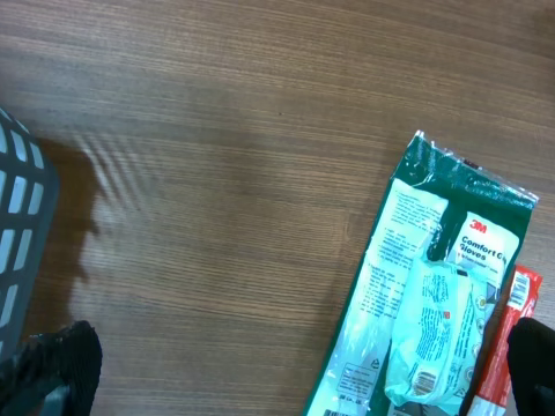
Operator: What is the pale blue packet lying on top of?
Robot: The green 3M glove package
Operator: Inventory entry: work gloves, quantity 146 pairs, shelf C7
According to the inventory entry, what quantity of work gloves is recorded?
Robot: The entry records 146 pairs of work gloves.
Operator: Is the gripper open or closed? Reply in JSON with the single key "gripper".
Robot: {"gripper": "open"}
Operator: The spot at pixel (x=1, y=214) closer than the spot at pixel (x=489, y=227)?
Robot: Yes
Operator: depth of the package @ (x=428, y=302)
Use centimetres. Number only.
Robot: 27.7
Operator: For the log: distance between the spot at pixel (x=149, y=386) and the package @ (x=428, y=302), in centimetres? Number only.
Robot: 22.7
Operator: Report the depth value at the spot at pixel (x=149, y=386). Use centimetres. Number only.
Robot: 30.2
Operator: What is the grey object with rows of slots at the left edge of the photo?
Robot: It is a plastic basket.
